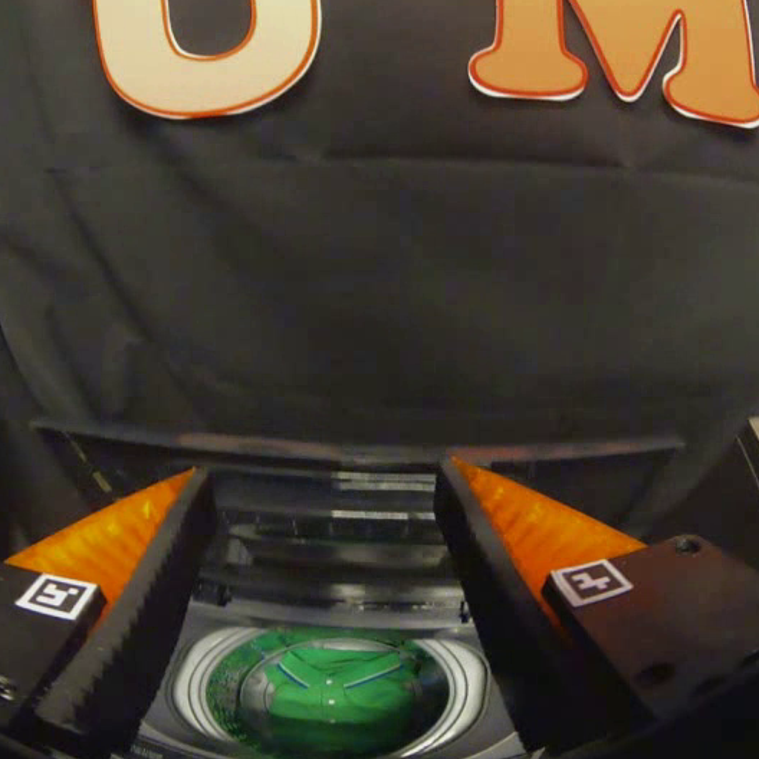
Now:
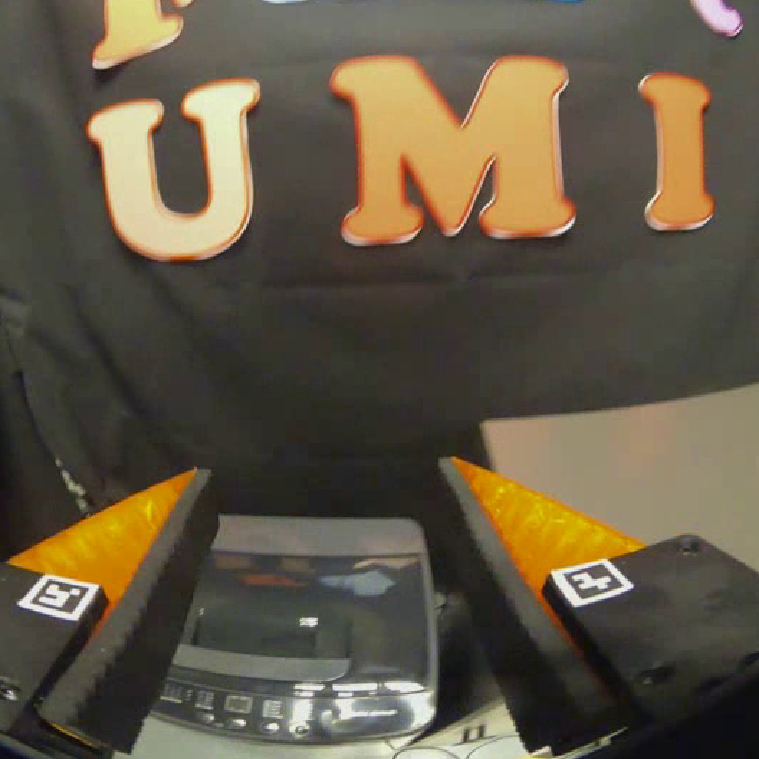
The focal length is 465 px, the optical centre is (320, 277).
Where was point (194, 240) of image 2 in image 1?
[228, 89]
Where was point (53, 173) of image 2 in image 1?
[30, 29]
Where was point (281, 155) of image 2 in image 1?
out of view
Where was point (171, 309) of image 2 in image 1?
[192, 193]
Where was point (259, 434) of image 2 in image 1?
[314, 376]
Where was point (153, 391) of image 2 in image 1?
[167, 313]
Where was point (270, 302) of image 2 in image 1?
[344, 184]
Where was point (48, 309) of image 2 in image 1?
[23, 204]
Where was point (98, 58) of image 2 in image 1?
out of view
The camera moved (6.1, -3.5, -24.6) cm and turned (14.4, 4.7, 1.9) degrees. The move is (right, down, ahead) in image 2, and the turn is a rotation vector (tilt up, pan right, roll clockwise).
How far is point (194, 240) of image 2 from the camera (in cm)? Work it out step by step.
In image 1: (228, 89)
Lens distortion: too large to triangulate
Depth by eye ≈ 69.9 cm
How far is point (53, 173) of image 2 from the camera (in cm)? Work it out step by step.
In image 1: (30, 29)
Lens distortion: too large to triangulate
Depth by eye ≈ 70.4 cm
